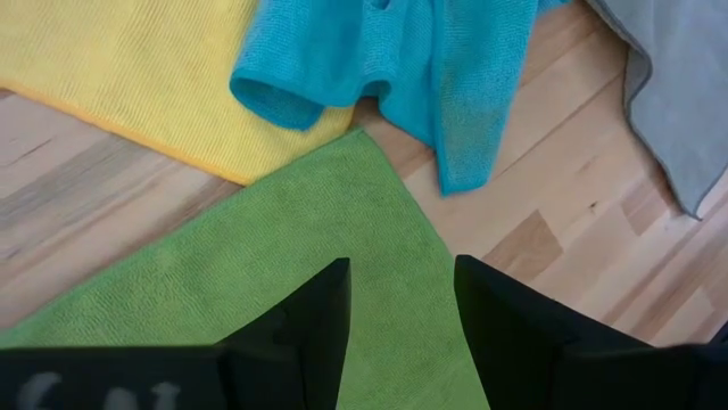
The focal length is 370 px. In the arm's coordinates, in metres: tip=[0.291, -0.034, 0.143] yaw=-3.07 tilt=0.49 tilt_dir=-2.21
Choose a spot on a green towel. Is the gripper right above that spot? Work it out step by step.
Green towel: pixel (332, 208)
Where the gripper would land: (312, 240)
Gap right in the image ≈ 0.014 m
Gap up in the image ≈ 0.021 m
Image right, in the arm's axes = (cos(yaw), sin(yaw)) = (cos(-3.07), sin(-3.07)) = (-0.997, -0.072)
Image up, in the arm's axes = (-sin(yaw), cos(yaw)) = (0.072, -0.997)
Move = gap right × image right + gap up × image up = 0.014 × (-0.997, -0.072) + 0.021 × (0.072, -0.997) = (-0.012, -0.022) m
New position = tip + move = (0.291, -0.034) + (-0.012, -0.022) = (0.279, -0.056) m
Distance to move = √((-0.012)² + (-0.022)²) = 0.025 m
Lined up (within 0.02 m)? 0.025 ≥ 0.02, so no
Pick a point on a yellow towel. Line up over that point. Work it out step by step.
Yellow towel: pixel (125, 62)
Where the gripper would land: (312, 240)
Gap right in the image ≈ -0.111 m
Gap up in the image ≈ 0.109 m
Image right, in the arm's axes = (cos(yaw), sin(yaw)) = (cos(-3.07), sin(-3.07)) = (-0.997, -0.072)
Image up, in the arm's axes = (-sin(yaw), cos(yaw)) = (0.072, -0.997)
Move = gap right × image right + gap up × image up = -0.111 × (-0.997, -0.072) + 0.109 × (0.072, -0.997) = (0.119, -0.101) m
New position = tip + move = (0.291, -0.034) + (0.119, -0.101) = (0.410, -0.135) m
Distance to move = √(0.119² + (-0.101)²) = 0.156 m
Lined up before moving (within 0.02 m)? 0.156 ≥ 0.02, so no
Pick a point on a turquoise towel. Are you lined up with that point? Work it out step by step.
Turquoise towel: pixel (428, 55)
Where the gripper would land: (312, 240)
Gap right in the image ≈ 0.075 m
Gap up in the image ≈ 0.126 m
Image right, in the arm's axes = (cos(yaw), sin(yaw)) = (cos(-3.07), sin(-3.07)) = (-0.997, -0.072)
Image up, in the arm's axes = (-sin(yaw), cos(yaw)) = (0.072, -0.997)
Move = gap right × image right + gap up × image up = 0.075 × (-0.997, -0.072) + 0.126 × (0.072, -0.997) = (-0.066, -0.131) m
New position = tip + move = (0.291, -0.034) + (-0.066, -0.131) = (0.225, -0.165) m
Distance to move = √((-0.066)² + (-0.131)²) = 0.147 m
Lined up (within 0.02 m)? 0.147 ≥ 0.02, so no
